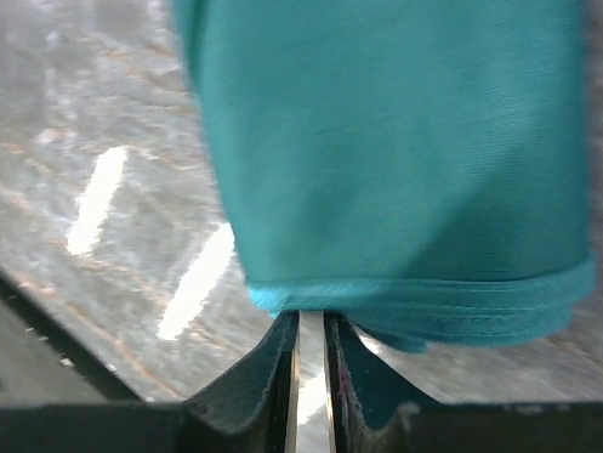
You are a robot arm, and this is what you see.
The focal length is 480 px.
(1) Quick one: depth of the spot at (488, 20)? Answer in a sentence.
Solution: The depth of the spot at (488, 20) is 100mm.
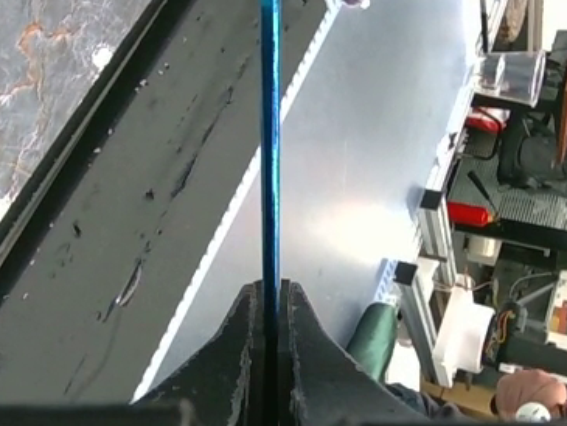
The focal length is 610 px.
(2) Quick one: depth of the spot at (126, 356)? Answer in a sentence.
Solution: The depth of the spot at (126, 356) is 337mm.
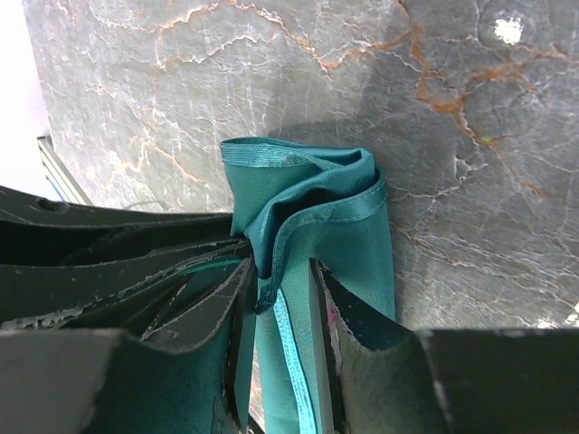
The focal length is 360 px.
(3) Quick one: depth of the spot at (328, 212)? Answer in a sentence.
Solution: The depth of the spot at (328, 212) is 125mm.
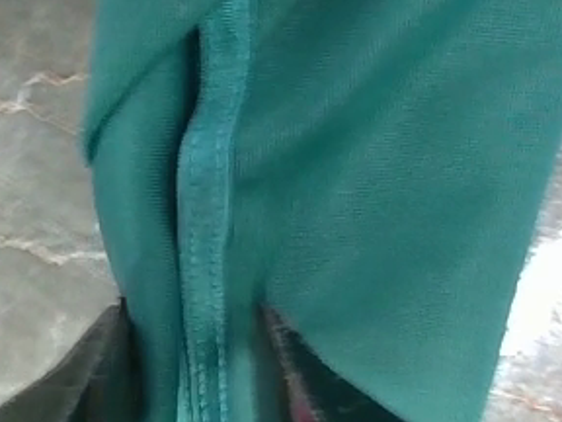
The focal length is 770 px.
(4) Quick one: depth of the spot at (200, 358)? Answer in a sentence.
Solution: The depth of the spot at (200, 358) is 141mm.
